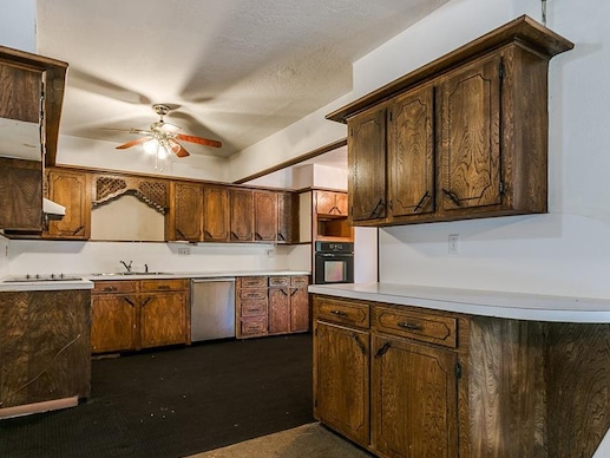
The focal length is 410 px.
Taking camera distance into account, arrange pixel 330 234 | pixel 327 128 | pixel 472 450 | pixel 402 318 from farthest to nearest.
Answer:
pixel 330 234 > pixel 327 128 > pixel 402 318 > pixel 472 450

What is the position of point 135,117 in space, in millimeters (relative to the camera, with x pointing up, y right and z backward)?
(1178, -1809, -4389)

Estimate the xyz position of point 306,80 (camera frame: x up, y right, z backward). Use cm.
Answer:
(125, 1, -355)

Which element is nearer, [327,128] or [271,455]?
[271,455]

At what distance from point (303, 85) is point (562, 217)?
2.38 metres

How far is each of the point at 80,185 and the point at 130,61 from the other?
7.47 ft

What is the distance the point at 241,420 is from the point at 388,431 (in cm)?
109

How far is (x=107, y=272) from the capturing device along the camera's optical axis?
16.9ft

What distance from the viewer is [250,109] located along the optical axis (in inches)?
165

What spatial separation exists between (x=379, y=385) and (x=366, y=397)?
0.45 ft

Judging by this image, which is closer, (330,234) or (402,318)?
(402,318)

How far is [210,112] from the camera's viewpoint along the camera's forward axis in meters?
4.28

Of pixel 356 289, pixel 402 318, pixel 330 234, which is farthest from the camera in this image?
pixel 330 234

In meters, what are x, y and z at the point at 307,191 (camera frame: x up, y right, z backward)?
(0.55, 0.03, -6.16)

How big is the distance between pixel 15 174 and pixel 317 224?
13.0 ft

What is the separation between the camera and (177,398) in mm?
3133

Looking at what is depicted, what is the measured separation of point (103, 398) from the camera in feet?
10.3

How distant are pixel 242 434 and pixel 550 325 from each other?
1.86 metres

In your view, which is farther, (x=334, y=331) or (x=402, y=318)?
(x=334, y=331)

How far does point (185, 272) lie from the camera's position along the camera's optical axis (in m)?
5.51

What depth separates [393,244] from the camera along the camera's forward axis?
9.59 ft

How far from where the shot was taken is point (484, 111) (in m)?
2.06

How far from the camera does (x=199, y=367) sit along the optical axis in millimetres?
4034
